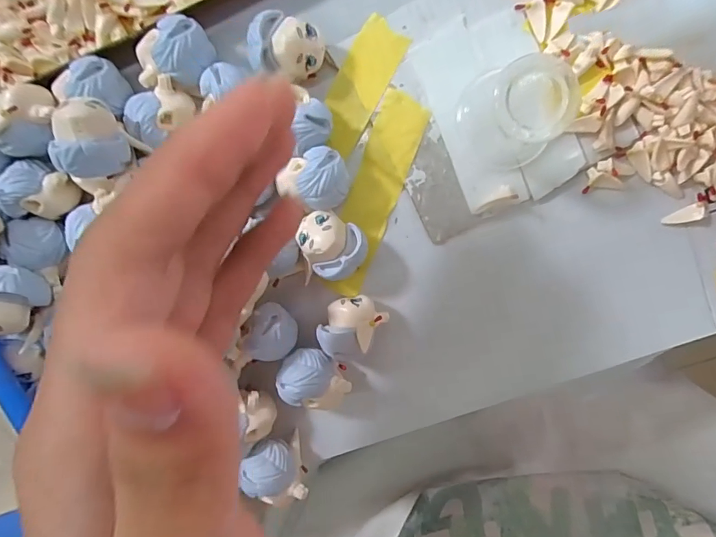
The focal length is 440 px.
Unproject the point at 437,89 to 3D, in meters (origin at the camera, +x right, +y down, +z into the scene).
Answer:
(0.031, -0.069, 0.172)

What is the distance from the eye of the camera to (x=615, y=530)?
212mm

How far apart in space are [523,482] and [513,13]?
0.219 metres

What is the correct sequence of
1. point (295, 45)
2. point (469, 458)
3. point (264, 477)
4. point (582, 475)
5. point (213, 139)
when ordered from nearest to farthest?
point (213, 139)
point (295, 45)
point (264, 477)
point (582, 475)
point (469, 458)

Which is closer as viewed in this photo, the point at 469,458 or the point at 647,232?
the point at 647,232

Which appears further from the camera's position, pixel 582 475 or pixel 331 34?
pixel 582 475

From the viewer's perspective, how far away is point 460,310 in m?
0.194

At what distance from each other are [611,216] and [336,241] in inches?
4.44

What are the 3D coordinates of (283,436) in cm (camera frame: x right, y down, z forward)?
(-3.2, 7.3, 19.4)

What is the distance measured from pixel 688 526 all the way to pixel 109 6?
32.6cm

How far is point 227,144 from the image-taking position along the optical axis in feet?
0.275

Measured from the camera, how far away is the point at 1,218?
17.0 centimetres

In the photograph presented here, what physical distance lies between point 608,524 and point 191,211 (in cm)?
24.1

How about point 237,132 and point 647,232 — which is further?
point 647,232

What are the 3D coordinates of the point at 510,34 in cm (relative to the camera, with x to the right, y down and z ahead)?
(5.8, -8.9, 16.8)

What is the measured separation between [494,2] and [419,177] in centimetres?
7.0

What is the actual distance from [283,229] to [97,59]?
0.349 ft

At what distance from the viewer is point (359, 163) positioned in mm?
181

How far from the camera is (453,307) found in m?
0.193

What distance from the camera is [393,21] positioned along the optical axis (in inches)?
6.80

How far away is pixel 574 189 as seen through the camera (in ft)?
0.590

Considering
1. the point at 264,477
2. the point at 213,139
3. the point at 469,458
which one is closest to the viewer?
the point at 213,139

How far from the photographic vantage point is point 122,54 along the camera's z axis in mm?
175
